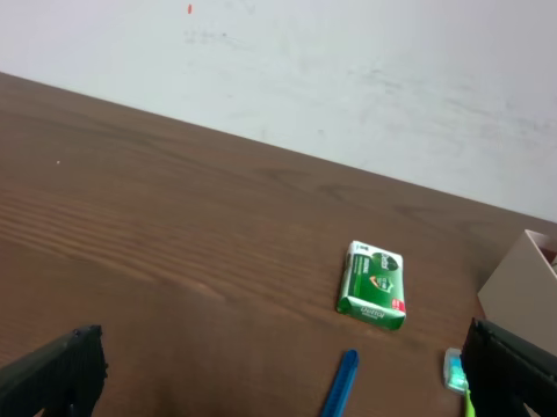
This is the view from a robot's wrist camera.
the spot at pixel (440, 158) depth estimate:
60.0 cm
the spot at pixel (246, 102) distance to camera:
59.0 cm
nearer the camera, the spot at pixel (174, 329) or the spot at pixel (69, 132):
the spot at pixel (174, 329)
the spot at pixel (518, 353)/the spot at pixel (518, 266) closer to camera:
the spot at pixel (518, 353)
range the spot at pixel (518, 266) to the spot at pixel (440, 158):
28.2 cm
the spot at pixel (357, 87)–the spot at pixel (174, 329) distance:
43.2 cm
